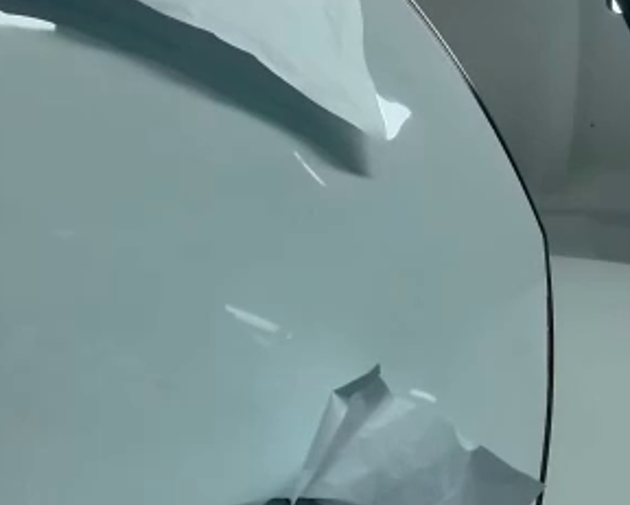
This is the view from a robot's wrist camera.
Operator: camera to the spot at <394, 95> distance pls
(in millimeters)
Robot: 245 mm
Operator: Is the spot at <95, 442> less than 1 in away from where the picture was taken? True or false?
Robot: False
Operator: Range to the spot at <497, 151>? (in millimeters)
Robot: 461 mm
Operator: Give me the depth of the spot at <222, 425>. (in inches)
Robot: 3.4 in
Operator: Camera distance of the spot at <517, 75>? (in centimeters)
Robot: 166.6 cm
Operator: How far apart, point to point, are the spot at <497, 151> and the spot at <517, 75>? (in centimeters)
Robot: 170.0 cm
